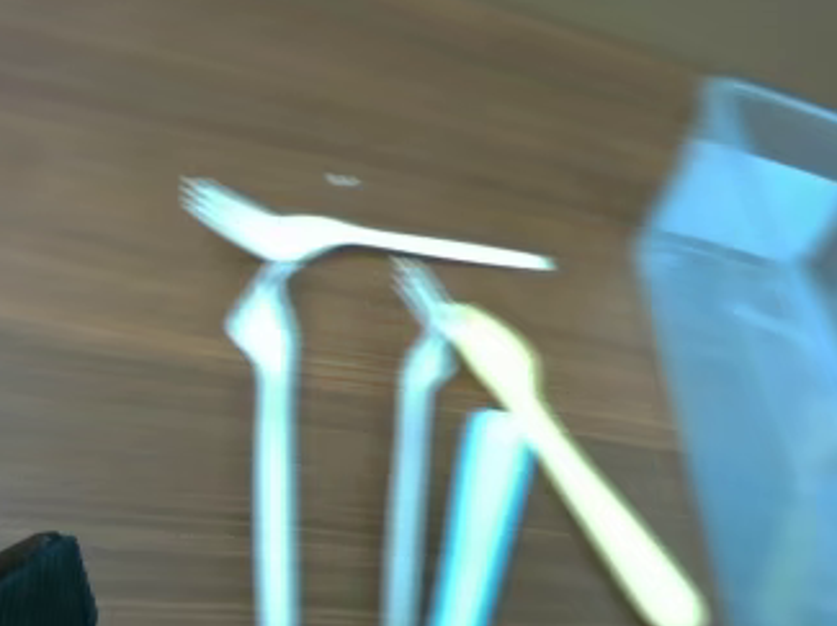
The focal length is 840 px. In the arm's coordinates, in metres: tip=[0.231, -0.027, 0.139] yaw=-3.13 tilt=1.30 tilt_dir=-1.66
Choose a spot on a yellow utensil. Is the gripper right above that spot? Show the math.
Yellow utensil: at (660, 591)
Going straight down, the gripper lands: below the picture
Gap right in the picture ≈ 0.120 m
Gap up in the picture ≈ 0.096 m
Picture right, in the arm's axes = (cos(yaw), sin(yaw)) = (cos(-3.13), sin(-3.13)) = (-1.000, -0.012)
Picture up, in the arm's axes = (-sin(yaw), cos(yaw)) = (0.012, -1.000)
Move = gap right * picture right + gap up * picture up = 0.120 * (-1.000, -0.012) + 0.096 * (0.012, -1.000) = (-0.119, -0.097) m
Goal = tip + move = (0.231, -0.027) + (-0.119, -0.097) = (0.112, -0.124) m
Distance to move = sqrt((-0.119)^2 + (-0.097)^2) = 0.154 m
Lined up (within 0.02 m)? 0.154 >= 0.02, so no
